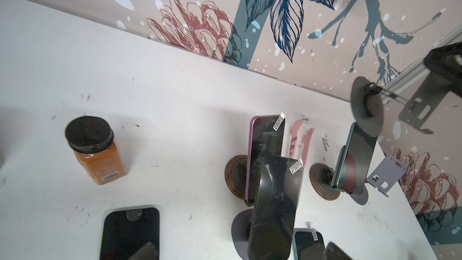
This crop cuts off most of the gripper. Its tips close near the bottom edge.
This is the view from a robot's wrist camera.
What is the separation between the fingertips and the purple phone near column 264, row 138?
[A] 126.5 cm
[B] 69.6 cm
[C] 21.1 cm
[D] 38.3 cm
[C] 21.1 cm
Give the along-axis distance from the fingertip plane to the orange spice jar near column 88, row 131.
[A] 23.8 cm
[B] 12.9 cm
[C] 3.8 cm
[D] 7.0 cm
[B] 12.9 cm
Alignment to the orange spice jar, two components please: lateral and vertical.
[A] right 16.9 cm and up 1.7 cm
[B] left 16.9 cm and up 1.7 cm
[B] left 16.9 cm and up 1.7 cm
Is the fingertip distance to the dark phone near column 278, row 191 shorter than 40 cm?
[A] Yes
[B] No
[A] Yes
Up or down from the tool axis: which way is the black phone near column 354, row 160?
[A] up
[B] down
[B] down
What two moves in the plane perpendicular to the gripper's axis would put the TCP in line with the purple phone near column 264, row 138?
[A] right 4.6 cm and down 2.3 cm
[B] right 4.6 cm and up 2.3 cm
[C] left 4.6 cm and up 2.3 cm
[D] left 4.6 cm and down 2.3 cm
[A] right 4.6 cm and down 2.3 cm
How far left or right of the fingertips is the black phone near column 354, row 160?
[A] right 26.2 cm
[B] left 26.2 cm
[A] right 26.2 cm
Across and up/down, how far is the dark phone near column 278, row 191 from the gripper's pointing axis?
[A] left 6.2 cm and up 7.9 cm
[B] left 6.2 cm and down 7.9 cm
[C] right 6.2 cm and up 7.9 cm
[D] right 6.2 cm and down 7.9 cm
[D] right 6.2 cm and down 7.9 cm
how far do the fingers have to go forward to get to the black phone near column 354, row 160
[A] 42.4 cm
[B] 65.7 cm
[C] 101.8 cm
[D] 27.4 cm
[D] 27.4 cm
